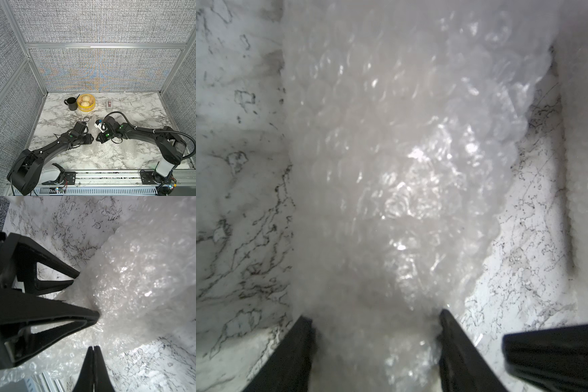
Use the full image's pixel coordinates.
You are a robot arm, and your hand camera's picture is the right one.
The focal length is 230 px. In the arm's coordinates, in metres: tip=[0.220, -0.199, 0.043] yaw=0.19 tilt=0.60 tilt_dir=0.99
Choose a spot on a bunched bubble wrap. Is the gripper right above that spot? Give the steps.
Bunched bubble wrap: at (388, 163)
Spot straight below the gripper: (341, 286)
Offset right in the image ≈ -0.006 m, ignoring height (the point only appears right of the landing spot because of the viewpoint)
Offset up in the image ≈ 0.060 m
Image right, in the arm's axes = (cos(yaw), sin(yaw)) = (cos(0.19), sin(0.19)) = (0.982, 0.189)
Image up, in the arm's axes = (-sin(yaw), cos(yaw)) = (-0.189, 0.982)
Move = offset right × image right + offset up × image up = -0.006 × (0.982, 0.189) + 0.060 × (-0.189, 0.982) = (-0.017, 0.058) m
New position = tip + move = (0.220, -0.199) + (-0.017, 0.058) = (0.203, -0.141) m
Distance to move = √((-0.017)² + 0.058²) = 0.060 m
Lined up (within 0.02 m)? 0.060 ≥ 0.02, so no
